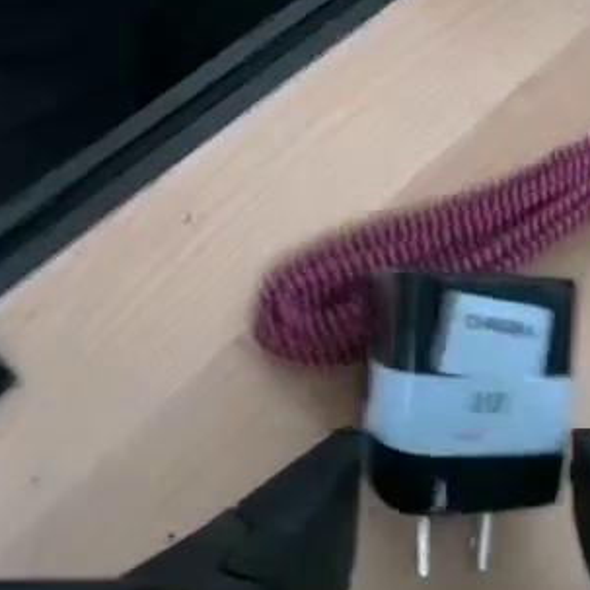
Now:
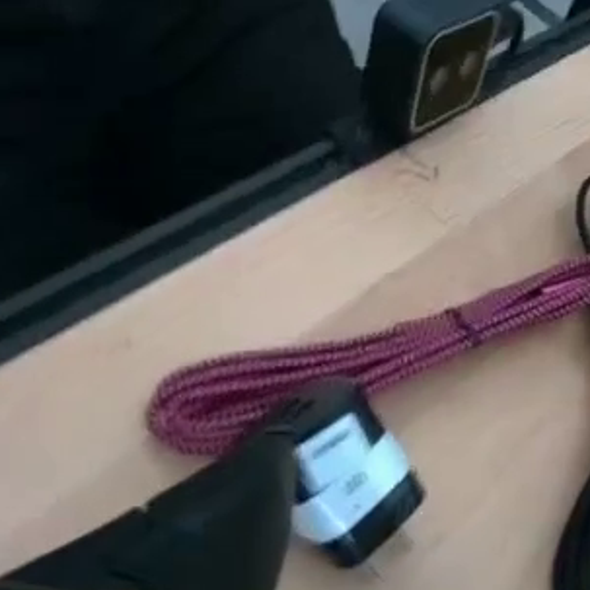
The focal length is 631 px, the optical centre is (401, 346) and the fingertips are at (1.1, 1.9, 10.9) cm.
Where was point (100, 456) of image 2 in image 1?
[181, 368]
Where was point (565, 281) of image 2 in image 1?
out of view
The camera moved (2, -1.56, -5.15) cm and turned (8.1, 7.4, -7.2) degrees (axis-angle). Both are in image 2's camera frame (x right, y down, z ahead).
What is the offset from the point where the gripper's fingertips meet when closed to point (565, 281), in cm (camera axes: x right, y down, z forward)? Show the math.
Match in image 1: out of view, so can't triangulate
Depth ~ 22.6 cm
Right of the camera = (x - centre x) * depth / focal length = (565 - 401) * 22.6 / 631 = 5.9 cm
Down from the camera = (y - centre y) * depth / focal length = (281 - 346) * 22.6 / 631 = -2.3 cm
Offset = (right, down, depth) - fingertips = (5.9, -2.3, 22.6) - (1.1, 1.9, 10.9) = (4.8, -4.2, 11.7) cm
Between the fingers? no
